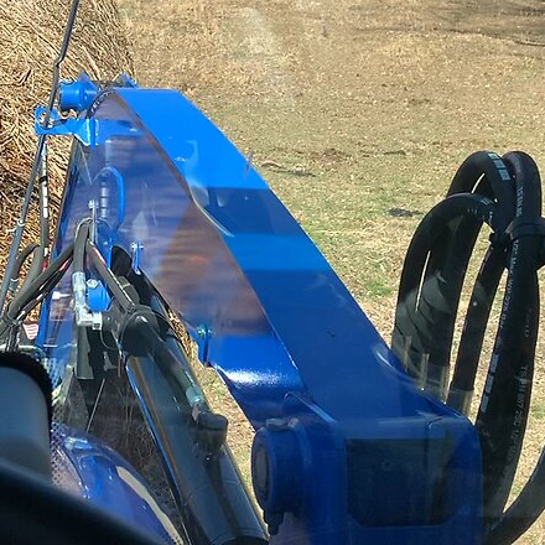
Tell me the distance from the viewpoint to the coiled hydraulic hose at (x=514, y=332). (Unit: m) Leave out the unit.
2.04

